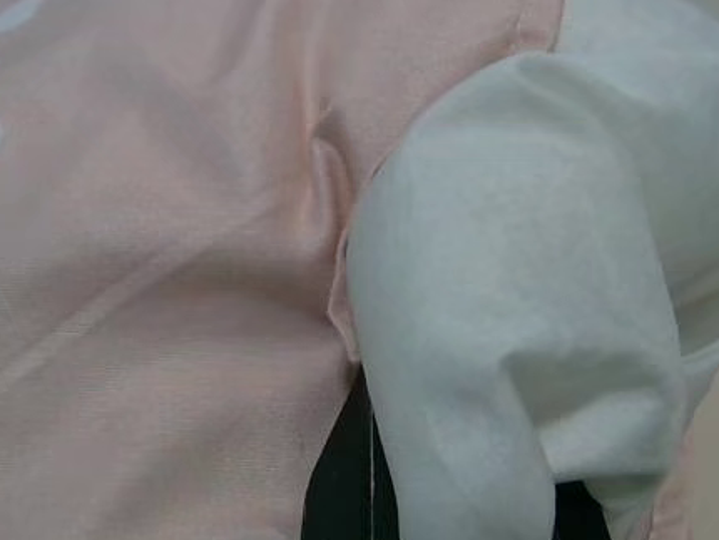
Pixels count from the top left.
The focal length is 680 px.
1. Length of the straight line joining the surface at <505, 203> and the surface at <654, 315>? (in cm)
~2 cm
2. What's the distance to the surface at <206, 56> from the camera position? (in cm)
~12 cm
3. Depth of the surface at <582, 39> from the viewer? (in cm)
~11 cm
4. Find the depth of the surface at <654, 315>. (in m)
~0.07 m
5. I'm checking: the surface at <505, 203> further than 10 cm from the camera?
Nope
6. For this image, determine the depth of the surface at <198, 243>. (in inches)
~4 in
